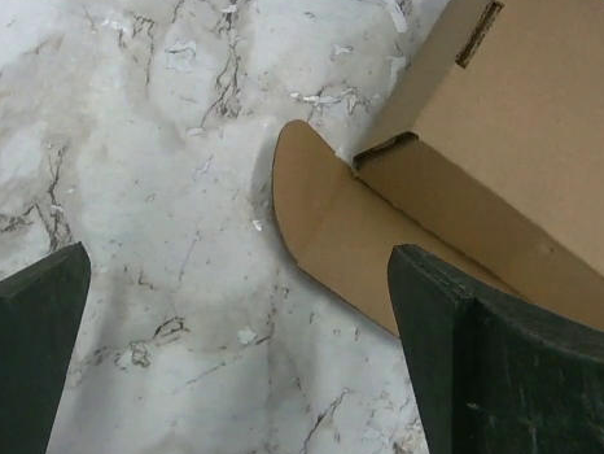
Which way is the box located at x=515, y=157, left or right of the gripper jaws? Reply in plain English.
Right.

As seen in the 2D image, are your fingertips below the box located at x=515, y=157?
Yes.

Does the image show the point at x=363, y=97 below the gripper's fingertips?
No.

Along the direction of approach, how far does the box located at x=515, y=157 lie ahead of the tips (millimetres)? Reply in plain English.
34 millimetres forward.

